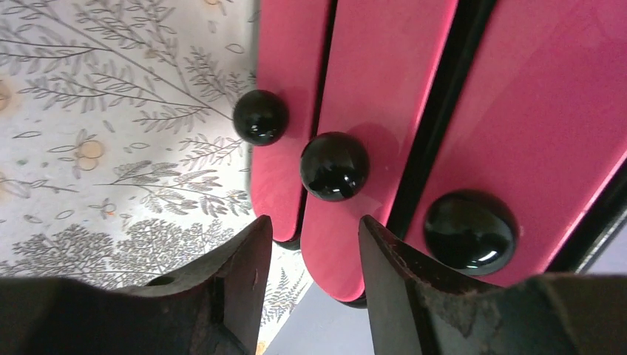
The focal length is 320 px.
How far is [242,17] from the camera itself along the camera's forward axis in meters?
0.177

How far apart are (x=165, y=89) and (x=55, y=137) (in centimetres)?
5.4

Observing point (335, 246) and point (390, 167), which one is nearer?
point (390, 167)

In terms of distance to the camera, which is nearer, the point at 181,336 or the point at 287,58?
the point at 181,336

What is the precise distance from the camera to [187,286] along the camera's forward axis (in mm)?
68

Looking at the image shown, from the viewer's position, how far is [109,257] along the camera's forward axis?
190 millimetres

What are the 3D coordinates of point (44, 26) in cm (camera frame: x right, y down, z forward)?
(-10.7, -6.1, 12.4)

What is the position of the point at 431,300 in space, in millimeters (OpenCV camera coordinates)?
(20, 20, 55)

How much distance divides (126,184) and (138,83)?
0.185 ft

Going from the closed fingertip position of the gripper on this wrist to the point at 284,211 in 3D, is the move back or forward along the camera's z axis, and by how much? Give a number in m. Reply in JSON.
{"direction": "forward", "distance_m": 0.053}

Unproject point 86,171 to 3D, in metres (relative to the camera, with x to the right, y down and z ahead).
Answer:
(-0.116, -0.005, 0.159)

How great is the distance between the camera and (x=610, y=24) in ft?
0.278

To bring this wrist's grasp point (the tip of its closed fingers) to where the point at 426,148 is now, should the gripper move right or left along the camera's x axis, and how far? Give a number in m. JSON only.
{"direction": "right", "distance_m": 0.045}

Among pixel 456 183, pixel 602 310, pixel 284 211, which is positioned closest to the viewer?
pixel 602 310

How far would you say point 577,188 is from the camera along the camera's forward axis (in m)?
0.094

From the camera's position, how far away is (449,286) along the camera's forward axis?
2.63 inches

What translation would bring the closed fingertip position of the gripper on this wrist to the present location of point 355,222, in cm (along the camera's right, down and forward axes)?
(2.0, 0.2, 1.0)

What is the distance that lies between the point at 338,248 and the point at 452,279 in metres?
0.104

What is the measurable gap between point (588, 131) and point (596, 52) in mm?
21

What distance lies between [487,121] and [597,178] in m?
0.034

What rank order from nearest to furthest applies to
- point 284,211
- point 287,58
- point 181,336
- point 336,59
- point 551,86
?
point 181,336, point 551,86, point 336,59, point 287,58, point 284,211

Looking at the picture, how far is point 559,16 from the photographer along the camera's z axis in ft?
0.300

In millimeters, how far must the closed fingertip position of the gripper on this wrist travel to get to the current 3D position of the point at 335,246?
33

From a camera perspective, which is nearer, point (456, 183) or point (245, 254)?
point (245, 254)

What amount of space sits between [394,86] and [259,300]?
0.096 meters

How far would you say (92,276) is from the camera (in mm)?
188

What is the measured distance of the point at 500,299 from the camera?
4.0 cm
